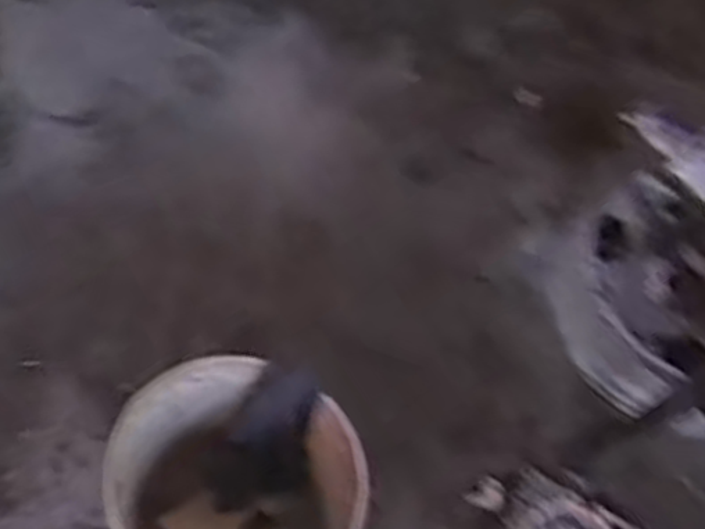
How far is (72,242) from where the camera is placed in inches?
65.11

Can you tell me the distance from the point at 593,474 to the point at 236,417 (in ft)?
2.046

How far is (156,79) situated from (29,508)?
34.03 inches

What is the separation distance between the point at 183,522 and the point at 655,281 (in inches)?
30.89

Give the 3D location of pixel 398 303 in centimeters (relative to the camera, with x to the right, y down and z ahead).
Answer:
(7.6, 6.4, 167.6)

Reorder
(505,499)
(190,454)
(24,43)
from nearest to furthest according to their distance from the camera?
(190,454) < (505,499) < (24,43)

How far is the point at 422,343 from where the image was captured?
1668 millimetres

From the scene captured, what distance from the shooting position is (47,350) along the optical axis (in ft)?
5.332

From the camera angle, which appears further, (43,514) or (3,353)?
(3,353)

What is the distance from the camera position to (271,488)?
139.2 cm

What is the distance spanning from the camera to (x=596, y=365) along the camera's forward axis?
1.677m

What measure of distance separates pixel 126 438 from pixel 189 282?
39.2cm

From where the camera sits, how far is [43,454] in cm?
150.7

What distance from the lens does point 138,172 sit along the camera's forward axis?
5.522ft

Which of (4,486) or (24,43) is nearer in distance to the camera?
(4,486)

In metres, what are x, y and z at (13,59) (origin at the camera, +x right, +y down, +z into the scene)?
(-0.620, -0.374, 1.864)

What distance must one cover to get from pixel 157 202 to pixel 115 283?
0.496ft

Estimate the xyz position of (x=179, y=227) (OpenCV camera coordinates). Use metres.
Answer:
(-0.283, -0.061, 1.669)

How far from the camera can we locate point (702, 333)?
1.491 meters

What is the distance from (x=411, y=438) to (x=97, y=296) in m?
0.561

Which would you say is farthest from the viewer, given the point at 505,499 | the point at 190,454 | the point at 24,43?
the point at 24,43

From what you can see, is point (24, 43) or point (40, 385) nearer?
point (40, 385)

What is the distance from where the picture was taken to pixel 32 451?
150.9 cm
